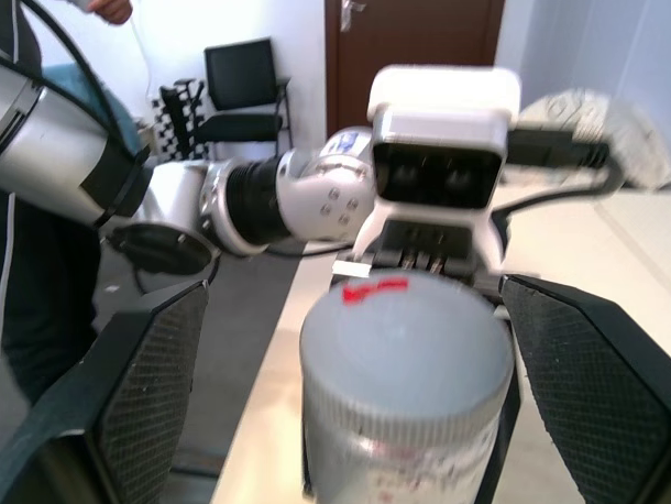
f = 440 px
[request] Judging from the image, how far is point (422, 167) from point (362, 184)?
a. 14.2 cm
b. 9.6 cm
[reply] b.
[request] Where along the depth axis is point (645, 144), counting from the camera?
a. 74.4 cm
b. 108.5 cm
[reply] b.
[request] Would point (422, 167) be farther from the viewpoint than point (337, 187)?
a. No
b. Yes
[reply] a.
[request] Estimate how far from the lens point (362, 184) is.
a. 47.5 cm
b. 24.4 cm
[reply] b.
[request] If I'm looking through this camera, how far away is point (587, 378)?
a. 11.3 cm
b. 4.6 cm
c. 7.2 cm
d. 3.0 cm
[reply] c.
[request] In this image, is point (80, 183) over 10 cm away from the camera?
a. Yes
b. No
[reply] a.
